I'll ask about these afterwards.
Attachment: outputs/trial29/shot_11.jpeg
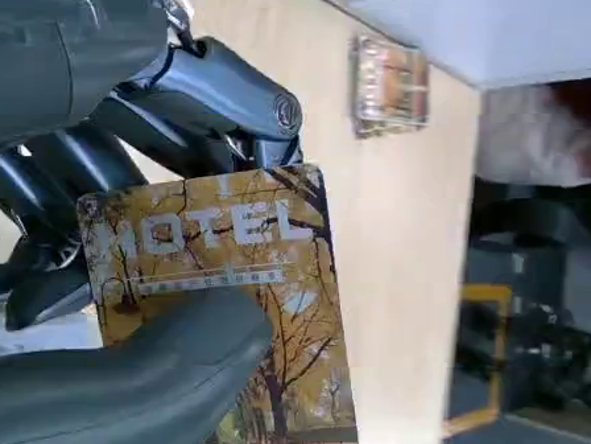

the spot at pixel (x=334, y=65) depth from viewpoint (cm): 38
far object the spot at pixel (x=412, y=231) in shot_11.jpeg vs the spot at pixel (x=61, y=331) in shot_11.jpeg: spot at pixel (x=412, y=231) in shot_11.jpeg
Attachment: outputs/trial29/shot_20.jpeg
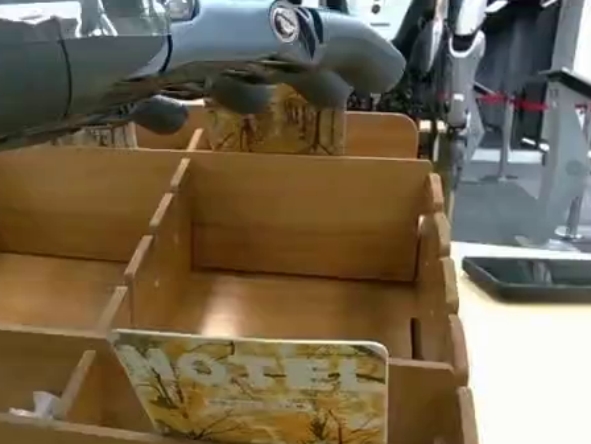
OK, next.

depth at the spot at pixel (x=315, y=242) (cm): 22
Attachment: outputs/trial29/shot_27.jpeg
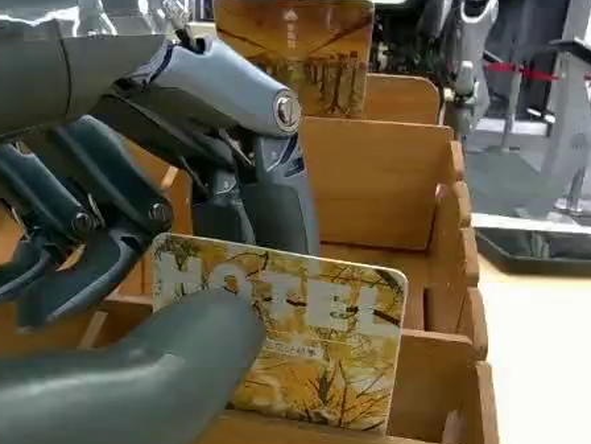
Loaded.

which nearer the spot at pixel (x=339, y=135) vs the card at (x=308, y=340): card at (x=308, y=340)
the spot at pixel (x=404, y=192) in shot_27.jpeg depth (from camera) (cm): 21
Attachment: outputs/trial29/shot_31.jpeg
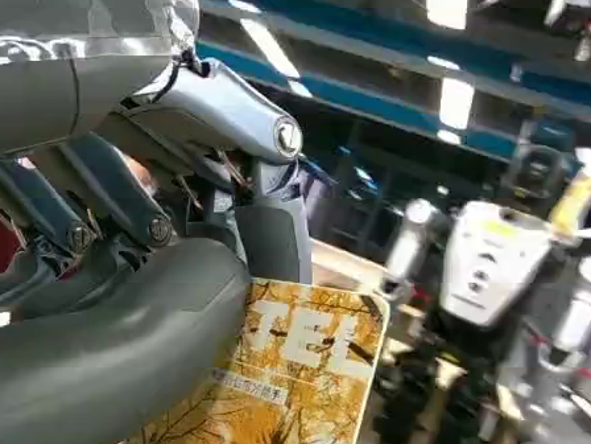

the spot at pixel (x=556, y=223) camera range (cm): 162
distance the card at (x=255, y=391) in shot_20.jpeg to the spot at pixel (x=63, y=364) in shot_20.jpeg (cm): 6
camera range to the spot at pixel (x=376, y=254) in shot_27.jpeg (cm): 22
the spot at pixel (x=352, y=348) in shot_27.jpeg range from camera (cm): 11
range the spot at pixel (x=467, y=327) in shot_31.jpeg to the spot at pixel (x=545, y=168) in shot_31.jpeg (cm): 51
